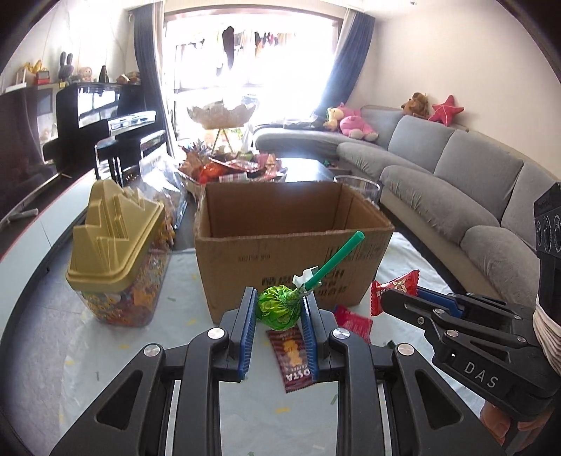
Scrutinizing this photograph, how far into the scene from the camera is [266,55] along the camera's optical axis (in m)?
2.440

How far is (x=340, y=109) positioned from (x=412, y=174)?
172.6 cm

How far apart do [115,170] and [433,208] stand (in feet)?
7.975

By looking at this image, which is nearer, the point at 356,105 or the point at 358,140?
the point at 358,140

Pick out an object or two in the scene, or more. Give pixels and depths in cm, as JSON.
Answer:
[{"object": "green-wrapped lollipop", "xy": [281, 308], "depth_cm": 10.8}, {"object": "brown Costa packet", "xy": [293, 358], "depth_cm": 24.1}, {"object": "gold lid", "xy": [119, 256], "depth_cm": 21.8}, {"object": "grey sofa", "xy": [456, 182], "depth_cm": 112.1}]

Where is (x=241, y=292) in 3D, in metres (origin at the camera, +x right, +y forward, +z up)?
(-0.042, 0.245, -0.063)

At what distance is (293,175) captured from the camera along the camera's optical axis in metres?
0.827

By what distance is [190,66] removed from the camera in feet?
9.099

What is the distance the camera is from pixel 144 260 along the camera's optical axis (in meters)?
0.276

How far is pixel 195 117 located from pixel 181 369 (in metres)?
0.568

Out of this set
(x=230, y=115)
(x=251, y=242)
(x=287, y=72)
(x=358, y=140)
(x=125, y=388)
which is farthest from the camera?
(x=287, y=72)

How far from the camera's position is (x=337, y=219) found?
1.256ft

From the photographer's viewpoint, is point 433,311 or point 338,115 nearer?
point 433,311

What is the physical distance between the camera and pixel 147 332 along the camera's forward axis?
25.1cm

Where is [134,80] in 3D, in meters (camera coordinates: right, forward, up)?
(-1.652, 1.547, 1.824)

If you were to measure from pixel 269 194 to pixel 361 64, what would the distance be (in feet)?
9.880

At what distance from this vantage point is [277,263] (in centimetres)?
22.6

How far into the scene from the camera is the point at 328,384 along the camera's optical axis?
21.7 cm
